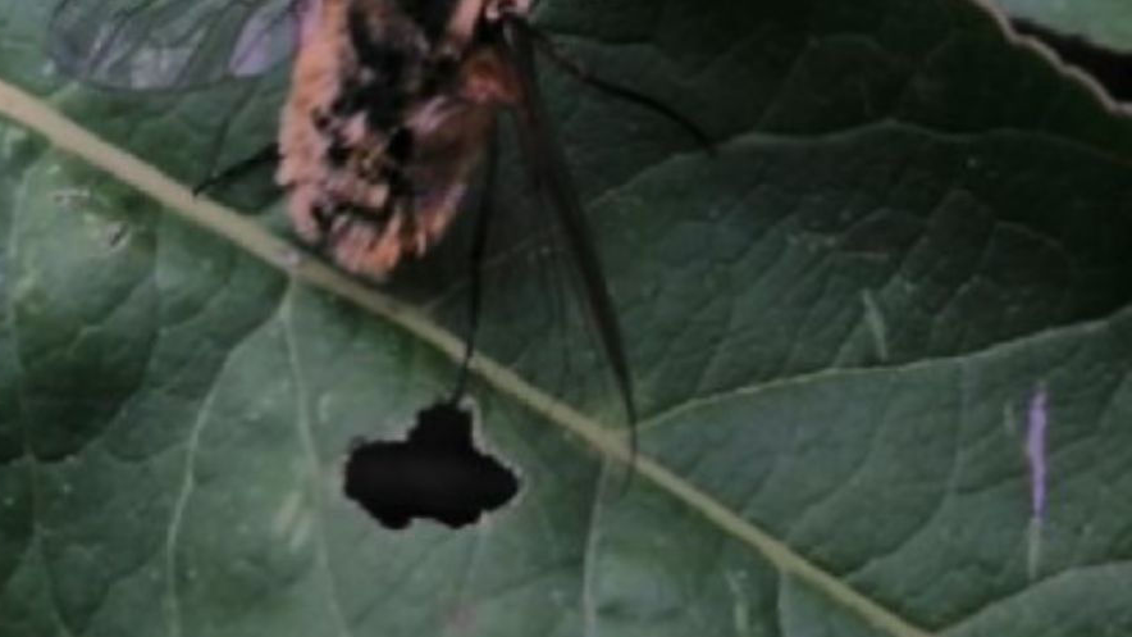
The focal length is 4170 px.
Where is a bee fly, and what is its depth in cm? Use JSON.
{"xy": [386, 42], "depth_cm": 9.3}
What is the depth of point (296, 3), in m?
0.10
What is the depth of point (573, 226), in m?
0.09
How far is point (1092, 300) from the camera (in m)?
0.09
